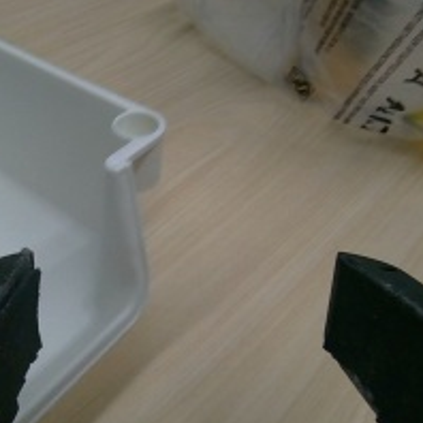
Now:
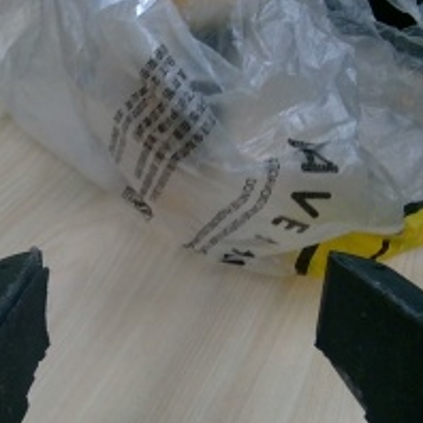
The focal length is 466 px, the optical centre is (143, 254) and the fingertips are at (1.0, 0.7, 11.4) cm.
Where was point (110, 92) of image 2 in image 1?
out of view
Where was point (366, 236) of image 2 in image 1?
out of view
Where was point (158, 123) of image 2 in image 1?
out of view
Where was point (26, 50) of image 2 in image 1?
out of view
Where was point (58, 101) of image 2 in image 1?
[244, 0]
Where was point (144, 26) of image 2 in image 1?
out of view
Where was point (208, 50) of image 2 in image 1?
out of view
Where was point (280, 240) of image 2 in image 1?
out of view
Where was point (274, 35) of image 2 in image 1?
out of view
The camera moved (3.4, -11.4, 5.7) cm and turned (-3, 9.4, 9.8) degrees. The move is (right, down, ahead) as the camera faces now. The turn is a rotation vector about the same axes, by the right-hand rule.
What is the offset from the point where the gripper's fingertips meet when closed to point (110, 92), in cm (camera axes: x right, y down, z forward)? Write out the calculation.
In image 1: out of view, so can't triangulate
Depth ≈ 19.5 cm
Right of the camera = (x - centre x) · depth / focal length = (110 - 143) · 19.5 / 466 = -1.4 cm
Down from the camera = (y - centre y) · depth / focal length = (92 - 254) · 19.5 / 466 = -6.8 cm
From the fingertips = (right, down, depth) - fingertips = (-1.4, -6.8, 19.5) - (1.0, 0.7, 11.4) = (-2.4, -7.5, 8.1) cm
Between the fingers? no
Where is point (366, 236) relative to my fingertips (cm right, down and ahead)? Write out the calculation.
In image 1: out of view, so can't triangulate
Depth ≈ 20.0 cm
Right of the camera = (x - centre x) · depth / focal length = (366 - 143) · 20.0 / 466 = 9.6 cm
Down from the camera = (y - centre y) · depth / focal length = (236 - 254) · 20.0 / 466 = -0.8 cm
From the fingertips = (right, down, depth) - fingertips = (9.6, -0.8, 20.0) - (1.0, 0.7, 11.4) = (8.6, -1.5, 8.6) cm
Between the fingers? no
